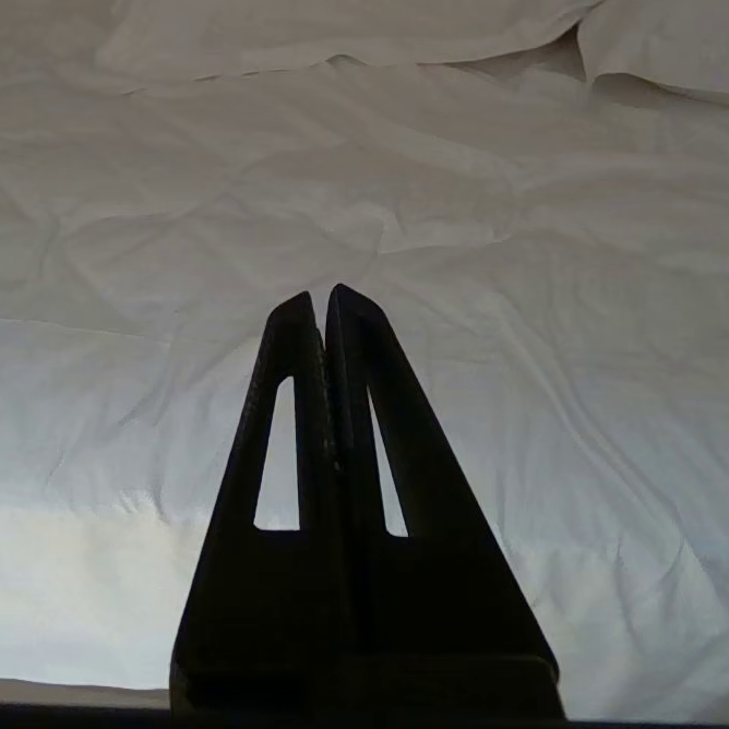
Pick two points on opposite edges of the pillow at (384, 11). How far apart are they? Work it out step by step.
True span ≈ 60.0 cm
Opposite edges: (116, 11), (586, 11)
Apparent span = 586 - 116 = 470 px
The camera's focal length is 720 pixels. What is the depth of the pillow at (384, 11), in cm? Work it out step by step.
Distance from the camera = focal length × true span / apparent span = 720 × 60.0 / 470 = 91.9 cm
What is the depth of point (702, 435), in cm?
49.4
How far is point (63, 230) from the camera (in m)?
0.68
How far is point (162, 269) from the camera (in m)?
0.63
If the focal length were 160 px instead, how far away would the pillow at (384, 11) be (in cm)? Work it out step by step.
Distance from the camera = focal length × true span / apparent span = 160 × 60.0 / 470 = 20.4 cm
